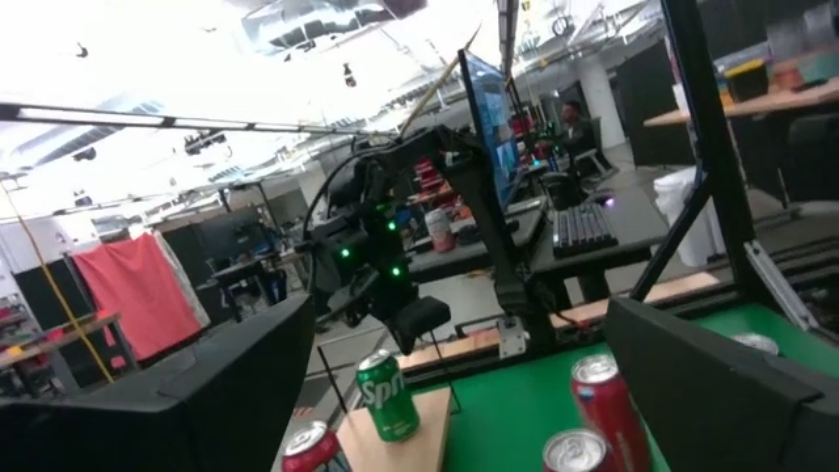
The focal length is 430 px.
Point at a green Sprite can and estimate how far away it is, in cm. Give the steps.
Position in the image: (387, 396)
Edge pixels: (370, 356), (404, 438)
Apparent span = √((404 − 370)² + (438 − 356)²) = 89 px
Physical span ≈ 13.0 cm
Depth = focal length × physical span ÷ apparent span = 430 × 13.0 ÷ 89 = 62.8 cm
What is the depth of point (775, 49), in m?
2.417
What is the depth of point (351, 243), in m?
0.488
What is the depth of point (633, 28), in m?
4.432
